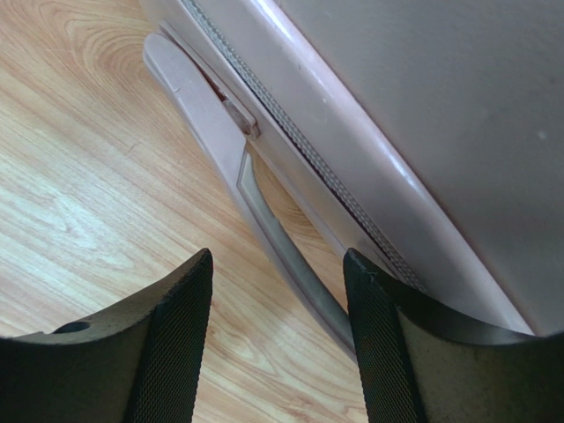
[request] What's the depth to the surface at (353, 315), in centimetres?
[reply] From the lens, the surface at (353, 315) is about 12.9cm away.
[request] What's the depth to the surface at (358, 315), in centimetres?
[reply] From the lens, the surface at (358, 315) is about 12.0cm away.
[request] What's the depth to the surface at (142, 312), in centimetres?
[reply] From the lens, the surface at (142, 312) is about 8.5cm away.
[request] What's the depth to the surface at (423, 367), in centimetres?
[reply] From the lens, the surface at (423, 367) is about 6.6cm away.
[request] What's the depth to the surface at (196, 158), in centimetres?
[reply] From the lens, the surface at (196, 158) is about 20.4cm away.
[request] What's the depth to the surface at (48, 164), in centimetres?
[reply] From the lens, the surface at (48, 164) is about 18.7cm away.
